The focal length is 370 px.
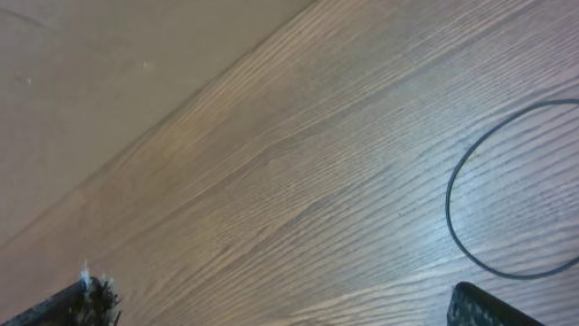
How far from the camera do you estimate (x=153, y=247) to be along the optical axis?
64.2 centimetres

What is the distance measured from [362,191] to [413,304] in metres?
0.139

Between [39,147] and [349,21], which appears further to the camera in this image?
[39,147]

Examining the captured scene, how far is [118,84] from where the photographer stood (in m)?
0.544

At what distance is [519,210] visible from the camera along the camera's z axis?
0.370m

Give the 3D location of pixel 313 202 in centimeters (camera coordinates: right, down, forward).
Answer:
(3.2, 5.2, 49.1)

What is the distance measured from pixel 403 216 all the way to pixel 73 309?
0.395 meters

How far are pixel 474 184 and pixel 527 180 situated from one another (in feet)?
0.159

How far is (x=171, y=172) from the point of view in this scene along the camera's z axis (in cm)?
63.8

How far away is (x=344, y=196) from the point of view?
0.468 meters

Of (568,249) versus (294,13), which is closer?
(568,249)

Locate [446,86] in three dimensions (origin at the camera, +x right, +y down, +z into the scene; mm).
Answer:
(177, -86, 419)

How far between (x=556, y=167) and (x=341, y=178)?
0.736ft

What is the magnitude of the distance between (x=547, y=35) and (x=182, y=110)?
51.9 cm

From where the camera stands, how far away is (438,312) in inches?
15.69

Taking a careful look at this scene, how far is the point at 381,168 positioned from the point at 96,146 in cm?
51.5

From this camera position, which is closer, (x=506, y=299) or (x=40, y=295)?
(x=506, y=299)

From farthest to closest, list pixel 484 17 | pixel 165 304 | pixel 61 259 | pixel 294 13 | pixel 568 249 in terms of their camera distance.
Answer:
pixel 61 259, pixel 165 304, pixel 294 13, pixel 484 17, pixel 568 249

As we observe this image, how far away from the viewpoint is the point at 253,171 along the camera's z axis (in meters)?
0.546

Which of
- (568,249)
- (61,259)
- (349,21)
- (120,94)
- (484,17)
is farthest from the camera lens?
(61,259)

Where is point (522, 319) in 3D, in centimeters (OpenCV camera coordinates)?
(4.5, 3.0, 7.2)

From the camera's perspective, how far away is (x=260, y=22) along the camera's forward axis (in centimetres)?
52.6

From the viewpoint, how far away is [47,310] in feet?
0.238
